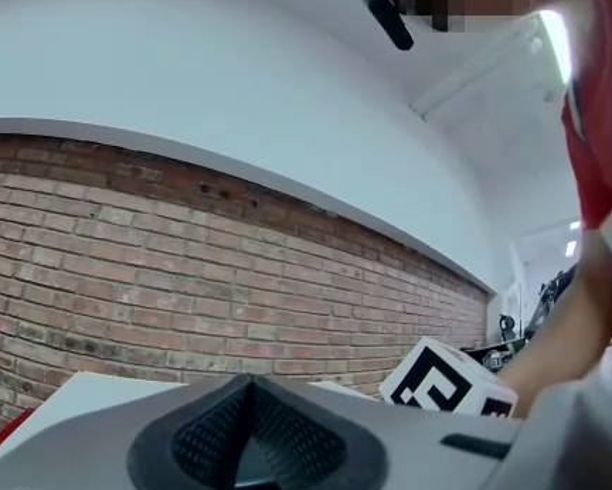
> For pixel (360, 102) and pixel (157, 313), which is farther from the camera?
pixel (360, 102)
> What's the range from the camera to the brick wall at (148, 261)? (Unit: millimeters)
528 millimetres
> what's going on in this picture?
a wide, warped view from a gripper camera shows a brick wall under a white upper wall, with a person's arm on the right and a white block with a black pattern near the gripper.
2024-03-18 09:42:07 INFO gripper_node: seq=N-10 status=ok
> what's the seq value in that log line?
N-10
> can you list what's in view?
gripper, brick wall, white patterned cube, someone's arm, ceiling lights
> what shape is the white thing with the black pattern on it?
a cube
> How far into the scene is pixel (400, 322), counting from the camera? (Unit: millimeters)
1162 millimetres
